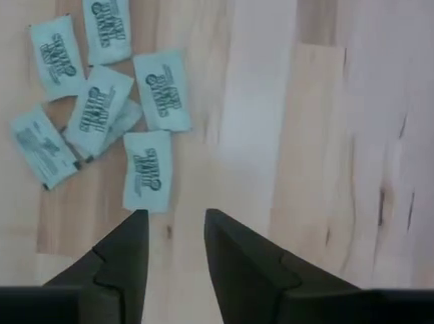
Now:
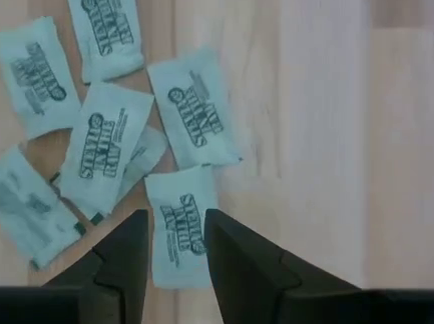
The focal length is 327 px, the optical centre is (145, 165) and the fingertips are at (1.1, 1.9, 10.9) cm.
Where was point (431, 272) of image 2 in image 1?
[316, 225]
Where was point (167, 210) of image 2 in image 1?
[137, 158]
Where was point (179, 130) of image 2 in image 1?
[151, 104]
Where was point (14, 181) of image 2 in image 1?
[36, 129]
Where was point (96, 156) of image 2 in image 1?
[92, 116]
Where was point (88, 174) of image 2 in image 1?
[86, 128]
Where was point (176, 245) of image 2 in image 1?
[140, 182]
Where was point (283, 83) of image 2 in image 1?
[228, 77]
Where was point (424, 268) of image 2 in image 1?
[311, 221]
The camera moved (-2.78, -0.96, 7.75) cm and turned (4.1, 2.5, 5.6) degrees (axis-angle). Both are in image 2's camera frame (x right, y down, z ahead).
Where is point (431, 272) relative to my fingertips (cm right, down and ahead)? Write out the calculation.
Same point in image 1: (316, 225)
Lens distortion: small
Without the rotation = (316, 225) rotated by (-4.1, -2.5, -5.6) degrees = (307, 232)
Parallax in x = 307 - 431 = -124 px
Pixels from centre = 307 - 145 = 162 px
Depth = (focal length * move right - pixels from centre * move ahead) / parallax = (327 * (-2.78) - 162 * 7.75) / (-124) = (-909.06 - 1255.5) / (-124) = -2164.56 / (-124) = 17.5 cm
Right of the camera ≈ 15.5 cm
Down from the camera ≈ 5.8 cm
Offset = (right, down, depth) - fingertips = (15.5, 5.8, 17.5) - (1.1, 1.9, 10.9) = (14.4, 3.9, 6.6) cm
If I closed now, would that point be between the fingertips? no
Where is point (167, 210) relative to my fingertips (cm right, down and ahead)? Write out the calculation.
Same point in image 1: (137, 158)
Lens distortion: small
Without the rotation = (137, 158) rotated by (-4.1, -2.5, -5.6) degrees = (123, 183)
Parallax in x = 123 - 167 = -44 px
Pixels from centre = 123 - 145 = -22 px
Depth = (focal length * move right - pixels from centre * move ahead) / parallax = (327 * (-2.78) - (-22) * 7.75) / (-44) = (-909.06 - (-170.5)) / (-44) = -738.56 / (-44) = 16.8 cm
Right of the camera = (x - centre x) * depth / focal length = (167 - 145) * 16.8 / 327 = 1.1 cm
Down from the camera = (y - centre y) * depth / focal length = (210 - 165) * 16.8 / 327 = 2.3 cm
Offset = (right, down, depth) - fingertips = (1.1, 2.3, 16.8) - (1.1, 1.9, 10.9) = (0.0, 0.4, 5.9) cm
If I closed now, would that point be between the fingertips? no
